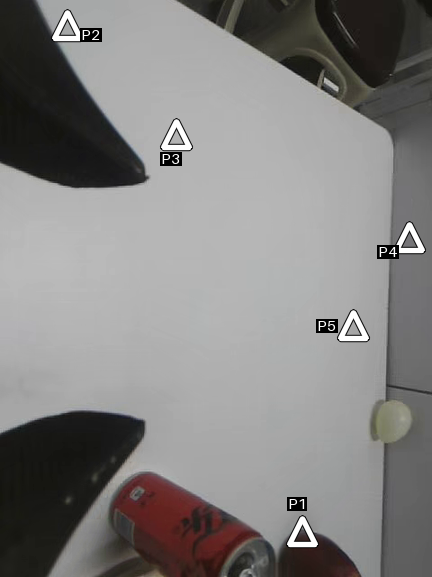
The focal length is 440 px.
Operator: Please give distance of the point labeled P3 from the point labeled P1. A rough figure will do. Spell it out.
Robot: Forty-eight centimetres
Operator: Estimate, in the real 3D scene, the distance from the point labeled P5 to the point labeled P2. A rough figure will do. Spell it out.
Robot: Forty-eight centimetres
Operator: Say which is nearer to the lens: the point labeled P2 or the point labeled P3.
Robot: The point labeled P2
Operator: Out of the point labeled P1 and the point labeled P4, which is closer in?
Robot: The point labeled P1
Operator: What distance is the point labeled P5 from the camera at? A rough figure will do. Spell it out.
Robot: Sixty-two centimetres
